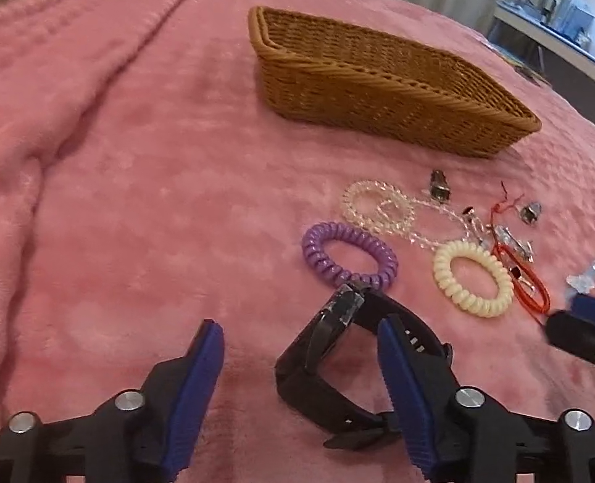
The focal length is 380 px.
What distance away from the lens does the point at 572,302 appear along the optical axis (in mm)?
181

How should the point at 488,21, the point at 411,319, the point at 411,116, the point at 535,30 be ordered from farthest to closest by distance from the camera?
the point at 488,21 > the point at 535,30 > the point at 411,116 > the point at 411,319

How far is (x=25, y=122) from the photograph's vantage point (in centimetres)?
17.5

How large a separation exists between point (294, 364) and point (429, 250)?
0.436 ft

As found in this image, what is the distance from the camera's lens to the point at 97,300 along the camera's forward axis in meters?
0.144

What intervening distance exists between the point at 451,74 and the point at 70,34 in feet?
1.518

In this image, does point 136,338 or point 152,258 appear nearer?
point 136,338

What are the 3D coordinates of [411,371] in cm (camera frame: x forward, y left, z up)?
(9.1, -2.9, -3.3)

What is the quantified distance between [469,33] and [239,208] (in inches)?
54.47

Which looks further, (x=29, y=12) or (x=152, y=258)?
(x=29, y=12)

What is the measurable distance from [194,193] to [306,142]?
105 mm

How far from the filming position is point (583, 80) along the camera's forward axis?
1.479m

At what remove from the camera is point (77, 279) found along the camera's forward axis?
149 millimetres

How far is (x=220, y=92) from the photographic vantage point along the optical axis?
1.000 ft

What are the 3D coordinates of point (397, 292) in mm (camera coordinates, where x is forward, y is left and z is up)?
(193, -52, -27)

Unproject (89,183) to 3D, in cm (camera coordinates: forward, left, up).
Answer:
(19.1, 11.9, 3.2)

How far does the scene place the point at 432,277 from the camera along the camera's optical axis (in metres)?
0.207

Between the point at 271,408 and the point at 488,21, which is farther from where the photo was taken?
the point at 488,21

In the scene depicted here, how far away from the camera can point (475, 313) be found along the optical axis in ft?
0.631

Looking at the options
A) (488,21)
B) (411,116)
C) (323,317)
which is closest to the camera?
(323,317)

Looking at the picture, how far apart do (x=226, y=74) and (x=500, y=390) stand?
33.8 centimetres

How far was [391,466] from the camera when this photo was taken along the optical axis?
12.5 centimetres

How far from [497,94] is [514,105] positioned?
0.100 ft
